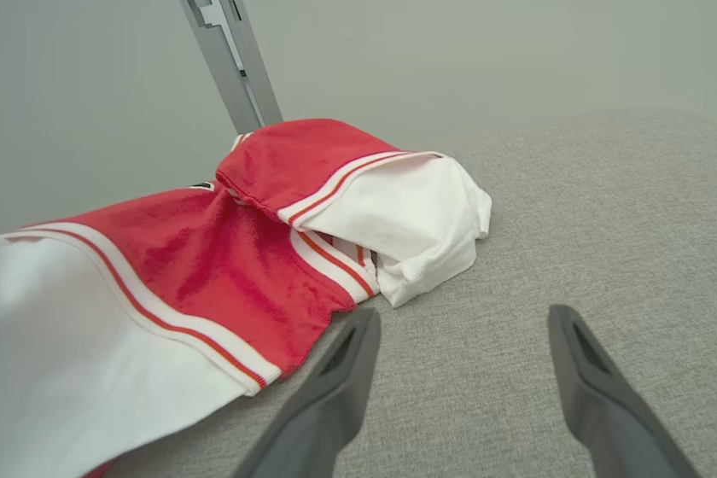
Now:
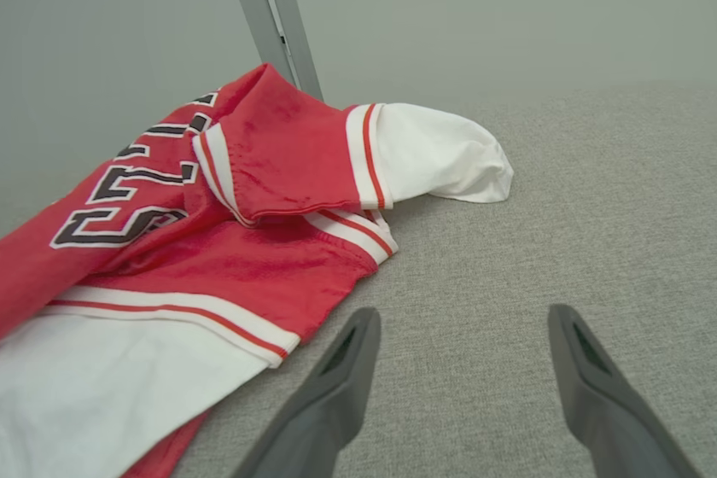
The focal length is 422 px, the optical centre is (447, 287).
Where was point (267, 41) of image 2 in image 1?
[227, 78]
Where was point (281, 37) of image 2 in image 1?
[240, 71]
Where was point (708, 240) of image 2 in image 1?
[666, 283]
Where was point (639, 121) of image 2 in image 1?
[597, 156]
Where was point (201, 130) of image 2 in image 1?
moved
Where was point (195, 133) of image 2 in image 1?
moved
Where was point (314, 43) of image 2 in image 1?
[276, 82]
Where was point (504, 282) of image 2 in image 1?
[461, 342]
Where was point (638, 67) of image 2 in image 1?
[599, 91]
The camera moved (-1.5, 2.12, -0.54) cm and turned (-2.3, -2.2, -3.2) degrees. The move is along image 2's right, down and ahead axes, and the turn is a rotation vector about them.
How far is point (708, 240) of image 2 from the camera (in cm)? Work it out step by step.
Match in image 1: (666, 283)
Lens distortion: small
With the camera's turn undone = (666, 283) rotated by (2.3, 2.2, 3.2) degrees = (687, 279)
Disparity in y = 279 - 240 = 39 px
Pixels from centre = 279 - 287 = -8 px
Depth = (focal length * move down - pixels from centre * move ahead) / disparity = (422 * 2.12 - (-8) * (-0.54)) / 39 = (894.64 - 4.32) / 39 = 890.32 / 39 = 22.8 cm
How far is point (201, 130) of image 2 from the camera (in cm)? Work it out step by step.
Match in image 1: it moved, so can't triangulate
Depth by eye: about 23.5 cm
